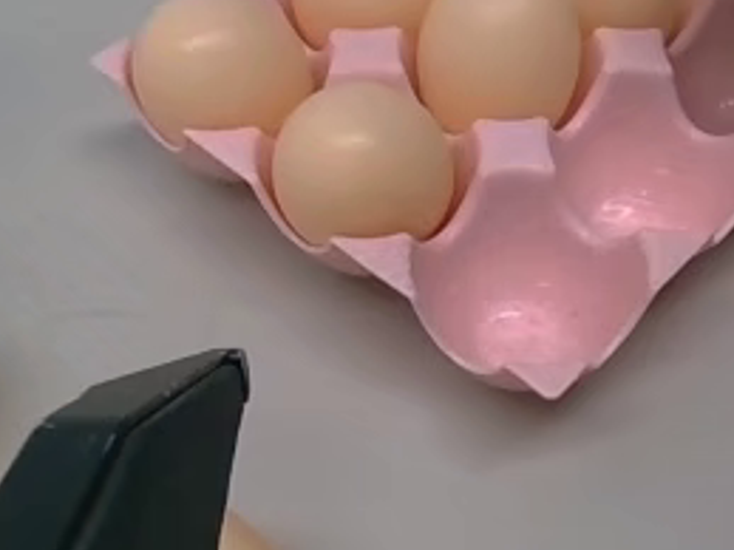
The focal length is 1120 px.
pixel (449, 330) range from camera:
22.8 centimeters.
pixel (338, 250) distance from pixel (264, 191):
2.3 centimeters.
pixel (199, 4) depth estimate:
25.2 centimeters.
